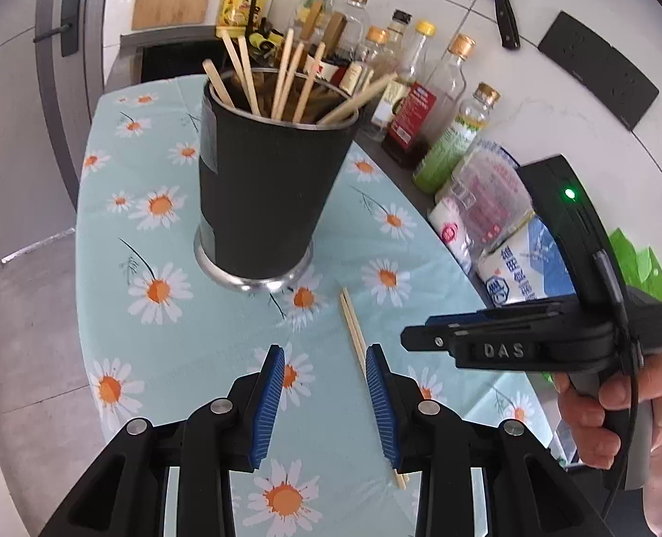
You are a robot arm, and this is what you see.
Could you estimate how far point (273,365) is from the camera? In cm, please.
10.4 cm
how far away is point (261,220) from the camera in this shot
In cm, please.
18.9 cm
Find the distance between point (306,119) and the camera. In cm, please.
20.5 cm
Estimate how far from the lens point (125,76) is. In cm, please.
42.0 cm
